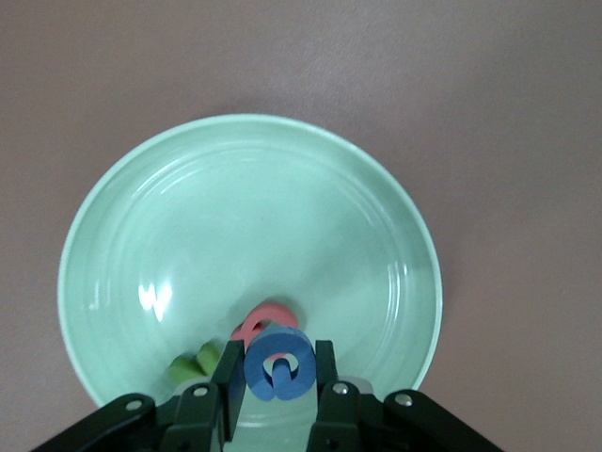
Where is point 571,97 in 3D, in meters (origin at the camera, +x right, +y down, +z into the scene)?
(0.144, -0.070, 0.193)

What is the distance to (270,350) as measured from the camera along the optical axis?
14.2 cm

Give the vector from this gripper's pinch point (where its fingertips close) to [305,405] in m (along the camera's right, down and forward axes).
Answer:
(0.012, 0.048, 0.055)

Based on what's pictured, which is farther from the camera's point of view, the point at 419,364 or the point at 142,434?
the point at 419,364

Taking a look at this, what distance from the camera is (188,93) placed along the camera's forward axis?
7.65 inches

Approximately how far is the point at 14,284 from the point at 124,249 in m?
0.077

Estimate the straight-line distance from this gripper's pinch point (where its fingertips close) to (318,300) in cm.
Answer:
5.3

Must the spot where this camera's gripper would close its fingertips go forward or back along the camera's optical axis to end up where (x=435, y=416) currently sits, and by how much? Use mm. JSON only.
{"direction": "back", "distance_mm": 64}

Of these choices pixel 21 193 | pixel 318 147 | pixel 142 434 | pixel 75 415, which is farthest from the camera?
pixel 75 415

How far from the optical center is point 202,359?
0.209 m

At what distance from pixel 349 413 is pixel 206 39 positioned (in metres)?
0.185

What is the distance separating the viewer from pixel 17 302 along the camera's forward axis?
216 mm

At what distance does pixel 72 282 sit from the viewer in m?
0.188

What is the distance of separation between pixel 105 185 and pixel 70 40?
0.083m

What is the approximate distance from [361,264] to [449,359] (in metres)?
0.084

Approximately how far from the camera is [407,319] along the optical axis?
0.203m

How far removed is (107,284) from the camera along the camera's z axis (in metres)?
0.201

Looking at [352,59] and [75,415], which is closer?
[352,59]

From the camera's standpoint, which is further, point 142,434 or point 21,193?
point 21,193

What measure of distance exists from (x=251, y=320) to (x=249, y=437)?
74mm

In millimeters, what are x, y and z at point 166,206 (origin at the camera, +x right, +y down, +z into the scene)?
(-75, -11, 199)

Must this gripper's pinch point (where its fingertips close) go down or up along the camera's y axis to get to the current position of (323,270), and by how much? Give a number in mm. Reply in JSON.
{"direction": "up", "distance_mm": 35}

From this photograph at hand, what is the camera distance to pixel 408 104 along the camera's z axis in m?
0.195

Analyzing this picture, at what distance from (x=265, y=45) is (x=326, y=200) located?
0.087 meters

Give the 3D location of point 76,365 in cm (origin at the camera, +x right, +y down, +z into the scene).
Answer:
(-12.0, 7.3, 19.1)

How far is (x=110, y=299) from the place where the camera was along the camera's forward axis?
203 mm

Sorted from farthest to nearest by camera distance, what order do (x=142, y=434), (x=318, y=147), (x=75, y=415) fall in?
(x=75, y=415) → (x=318, y=147) → (x=142, y=434)
